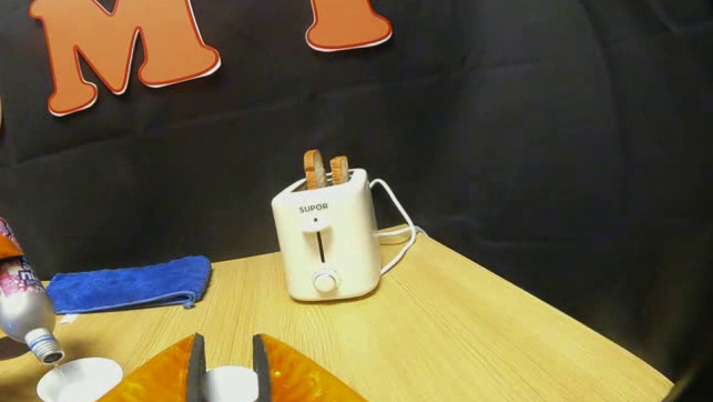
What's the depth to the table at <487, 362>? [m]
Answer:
I'd estimate 0.263 metres.
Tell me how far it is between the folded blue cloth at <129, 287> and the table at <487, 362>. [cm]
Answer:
It comes to 53.1 centimetres.
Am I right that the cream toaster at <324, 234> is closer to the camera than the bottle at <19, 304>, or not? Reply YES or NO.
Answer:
NO.
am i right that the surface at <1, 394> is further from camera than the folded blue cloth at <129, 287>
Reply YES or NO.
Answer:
NO.
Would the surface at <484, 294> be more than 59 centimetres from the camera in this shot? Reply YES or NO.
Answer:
NO.
